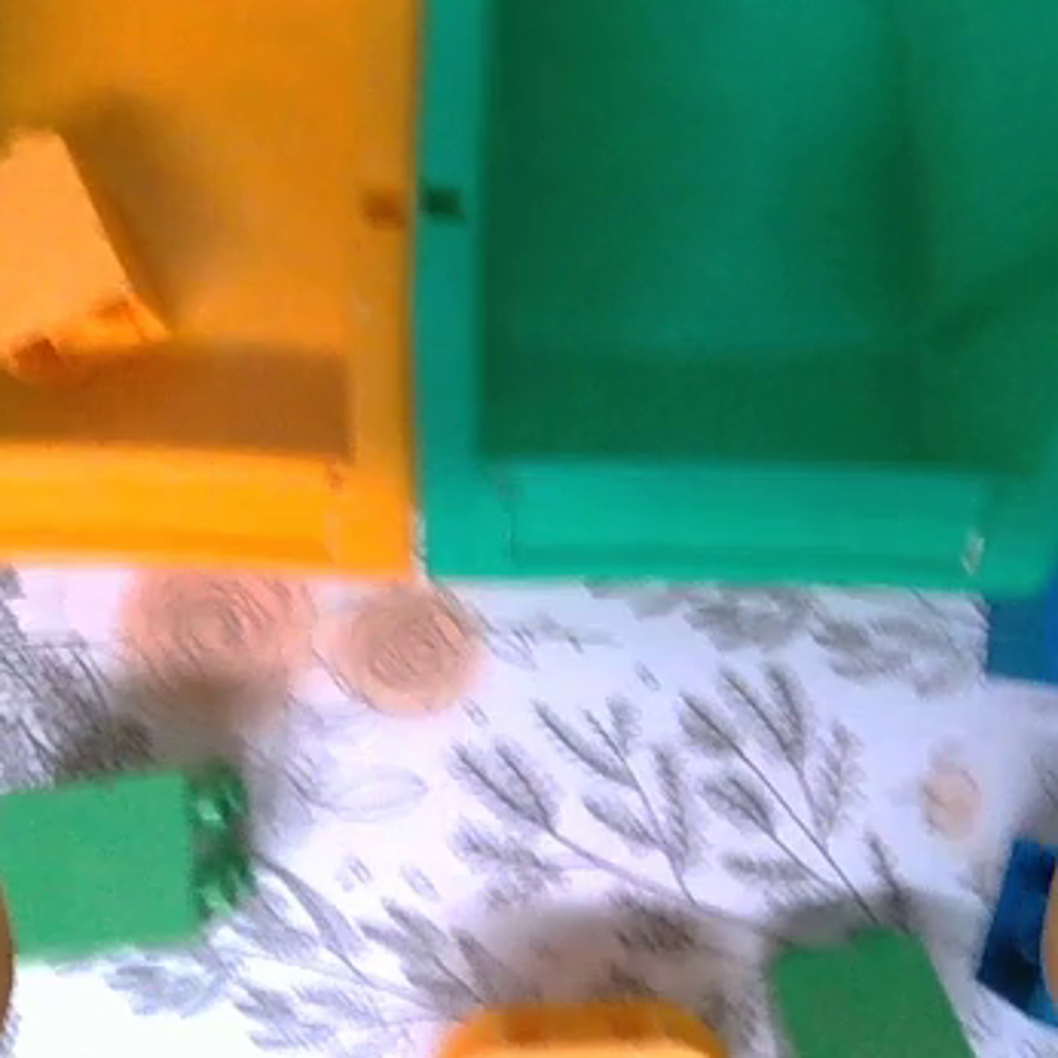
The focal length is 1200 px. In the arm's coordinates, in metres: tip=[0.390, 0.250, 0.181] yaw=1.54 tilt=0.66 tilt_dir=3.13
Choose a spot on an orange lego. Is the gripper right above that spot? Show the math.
Orange lego: at (41, 258)
Going straight down, the gripper lands at: (537, 790)
Offset right in the image ≈ -0.096 m
Offset up in the image ≈ 0.106 m
Image right, in the arm's axes = (cos(yaw), sin(yaw)) = (cos(1.54), sin(1.54)) = (0.031, 1.000)
Image up, in the arm's axes = (-sin(yaw), cos(yaw)) = (-1.000, 0.031)
Move = offset right × image right + offset up × image up = -0.096 × (0.031, 1.000) + 0.106 × (-1.000, 0.031) = (-0.109, -0.093) m
New position = tip + move = (0.390, 0.250) + (-0.109, -0.093) = (0.281, 0.157) m
Length of the move = √((-0.109)² + (-0.093)²) = 0.143 m
Lined up (within 0.02 m)? 0.143 ≥ 0.02, so no
